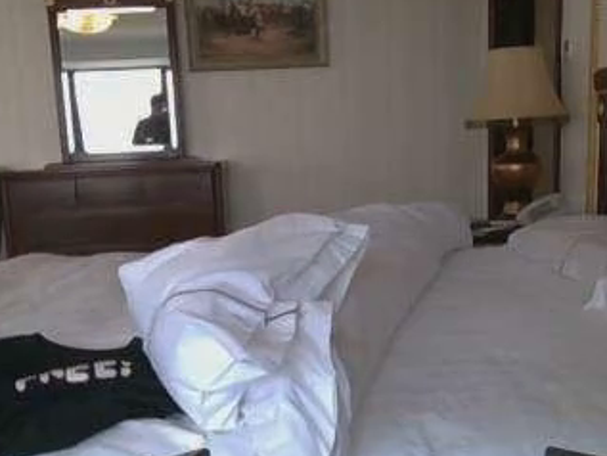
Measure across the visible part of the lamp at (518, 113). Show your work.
Actual span ~ 57.6 cm
Edges: (497, 186), (537, 48)
Apparent span = sqrt((537 - 497)**2 + (186 - 48)**2) = 144 px
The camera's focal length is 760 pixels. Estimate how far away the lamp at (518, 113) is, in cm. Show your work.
Depth = focal length * actual span / apparent span = 760 * 57.6 / 144 = 304.0 cm
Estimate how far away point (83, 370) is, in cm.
113.5
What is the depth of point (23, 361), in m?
1.17
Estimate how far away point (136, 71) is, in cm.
419.4
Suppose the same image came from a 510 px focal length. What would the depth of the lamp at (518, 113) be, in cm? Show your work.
Depth = focal length * actual span / apparent span = 510 * 57.6 / 144 = 204.0 cm
